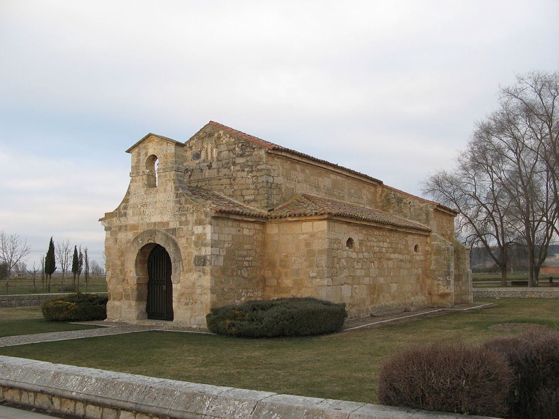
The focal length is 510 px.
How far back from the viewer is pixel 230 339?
1247cm

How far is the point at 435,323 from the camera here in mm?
15492

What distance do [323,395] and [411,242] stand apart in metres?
15.6

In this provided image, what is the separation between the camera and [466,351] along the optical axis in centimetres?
507

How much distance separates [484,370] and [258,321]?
8.62 metres

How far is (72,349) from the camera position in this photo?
10.9 meters

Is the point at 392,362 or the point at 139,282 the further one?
the point at 139,282

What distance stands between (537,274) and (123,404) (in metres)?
34.7

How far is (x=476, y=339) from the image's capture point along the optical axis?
1159 cm

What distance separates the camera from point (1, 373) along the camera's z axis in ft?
22.2

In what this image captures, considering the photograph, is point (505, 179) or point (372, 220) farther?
point (505, 179)

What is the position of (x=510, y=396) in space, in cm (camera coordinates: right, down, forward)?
(242, 196, 533)

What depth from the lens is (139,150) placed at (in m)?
16.7

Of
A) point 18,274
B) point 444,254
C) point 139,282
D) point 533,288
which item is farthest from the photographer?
point 18,274

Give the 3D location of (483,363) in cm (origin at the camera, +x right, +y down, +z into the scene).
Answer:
(192, 145, 481)

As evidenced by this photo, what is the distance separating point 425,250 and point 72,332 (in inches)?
598

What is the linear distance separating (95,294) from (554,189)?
87.4 ft

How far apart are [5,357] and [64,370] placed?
1.63 metres

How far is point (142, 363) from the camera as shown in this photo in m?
9.12

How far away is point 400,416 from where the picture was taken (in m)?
4.49

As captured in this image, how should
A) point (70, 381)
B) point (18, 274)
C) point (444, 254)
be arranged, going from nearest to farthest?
point (70, 381) → point (444, 254) → point (18, 274)

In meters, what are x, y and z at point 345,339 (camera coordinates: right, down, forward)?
(1.60, 3.12, 12.25)

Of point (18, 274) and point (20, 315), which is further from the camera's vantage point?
point (18, 274)
